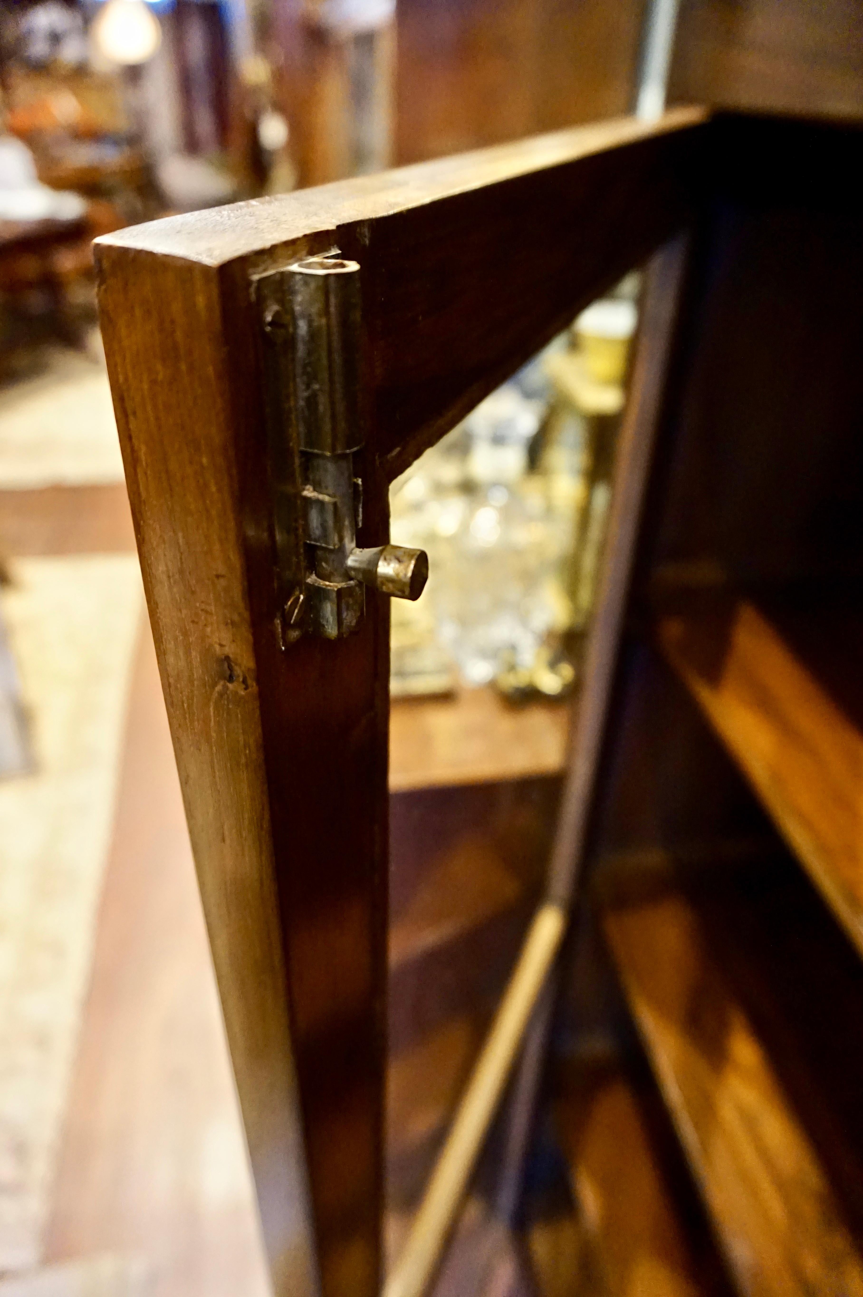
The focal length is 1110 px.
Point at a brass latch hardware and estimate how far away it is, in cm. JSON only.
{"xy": [320, 452], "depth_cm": 20.1}
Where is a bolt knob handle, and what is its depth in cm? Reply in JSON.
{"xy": [391, 569], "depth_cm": 20.7}
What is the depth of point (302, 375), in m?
0.194
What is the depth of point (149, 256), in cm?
18.0
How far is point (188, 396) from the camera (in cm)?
18.7
